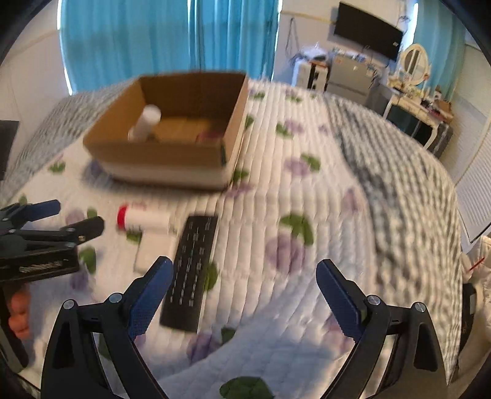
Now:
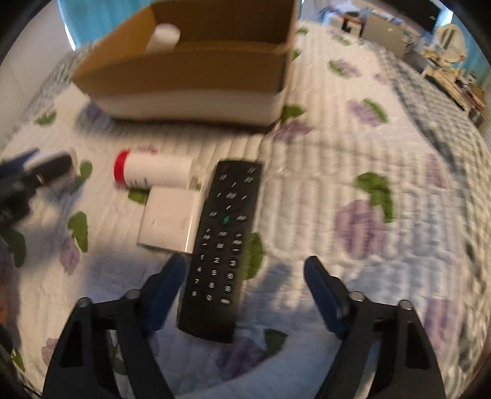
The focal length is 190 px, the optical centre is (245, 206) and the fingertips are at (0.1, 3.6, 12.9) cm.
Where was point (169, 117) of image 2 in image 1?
[154, 182]
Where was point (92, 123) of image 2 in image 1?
[95, 177]
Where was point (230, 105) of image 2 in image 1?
[194, 177]
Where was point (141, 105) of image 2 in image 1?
[133, 172]
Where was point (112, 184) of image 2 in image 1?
[114, 228]
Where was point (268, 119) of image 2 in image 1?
[221, 185]
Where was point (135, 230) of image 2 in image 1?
[132, 261]
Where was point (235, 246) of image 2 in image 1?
[197, 269]
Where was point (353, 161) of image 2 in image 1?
[278, 207]
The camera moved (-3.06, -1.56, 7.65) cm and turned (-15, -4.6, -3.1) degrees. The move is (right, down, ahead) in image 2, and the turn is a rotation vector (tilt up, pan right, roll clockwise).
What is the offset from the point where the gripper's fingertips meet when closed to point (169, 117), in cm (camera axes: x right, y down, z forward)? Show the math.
Same point in image 1: (154, 182)
Lens distortion: too large to triangulate
Depth by eye ≈ 17.1 cm
Right of the camera ≈ -7.9 cm
Down from the camera ≈ -9.3 cm
Offset = (right, down, depth) - fingertips = (-7.9, -9.3, 17.1) - (0.1, 3.6, 12.9) = (-8.0, -12.9, 4.2) cm
Between the fingers? no
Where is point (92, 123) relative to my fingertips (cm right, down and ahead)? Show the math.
Same point in image 1: (95, 177)
Lens distortion: too large to triangulate
Depth by eye ≈ 17.9 cm
Right of the camera ≈ -21.2 cm
Down from the camera ≈ -11.5 cm
Offset = (right, down, depth) - fingertips = (-21.2, -11.5, 17.9) - (0.1, 3.6, 12.9) = (-21.3, -15.1, 5.0) cm
Between the fingers? no
